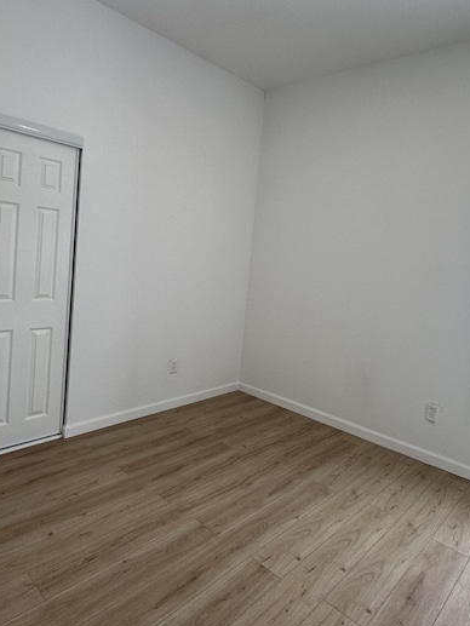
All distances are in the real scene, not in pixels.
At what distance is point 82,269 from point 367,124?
99.5 inches

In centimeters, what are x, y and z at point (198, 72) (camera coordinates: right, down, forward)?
(-31, -208, 345)

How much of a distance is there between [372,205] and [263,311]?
1.48 metres

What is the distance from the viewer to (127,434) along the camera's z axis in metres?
3.28

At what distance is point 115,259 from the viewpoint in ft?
10.5

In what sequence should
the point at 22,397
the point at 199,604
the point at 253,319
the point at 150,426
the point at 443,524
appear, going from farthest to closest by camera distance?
1. the point at 253,319
2. the point at 150,426
3. the point at 22,397
4. the point at 443,524
5. the point at 199,604

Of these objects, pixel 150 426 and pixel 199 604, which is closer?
pixel 199 604

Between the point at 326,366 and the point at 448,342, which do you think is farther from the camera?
the point at 326,366

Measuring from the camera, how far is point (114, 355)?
3.34m

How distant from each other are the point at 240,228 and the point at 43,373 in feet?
7.22

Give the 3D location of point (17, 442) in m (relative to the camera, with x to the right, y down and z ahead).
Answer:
(-1.46, 0.86, 2.92)

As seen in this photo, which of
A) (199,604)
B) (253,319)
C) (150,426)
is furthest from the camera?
(253,319)

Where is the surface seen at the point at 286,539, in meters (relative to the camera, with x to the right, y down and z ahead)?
(0.27, 1.14, 2.21)

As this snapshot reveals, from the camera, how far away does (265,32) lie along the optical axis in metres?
2.93

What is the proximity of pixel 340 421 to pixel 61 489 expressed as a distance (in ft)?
7.25

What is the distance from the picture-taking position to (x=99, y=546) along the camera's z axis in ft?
6.80

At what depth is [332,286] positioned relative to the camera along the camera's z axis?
11.9 feet

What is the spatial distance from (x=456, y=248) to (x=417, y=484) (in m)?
1.64

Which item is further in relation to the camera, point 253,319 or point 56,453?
point 253,319

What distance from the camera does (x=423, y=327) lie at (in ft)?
10.2

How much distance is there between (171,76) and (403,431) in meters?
3.36

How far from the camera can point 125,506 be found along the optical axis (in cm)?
239

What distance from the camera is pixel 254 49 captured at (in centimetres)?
321
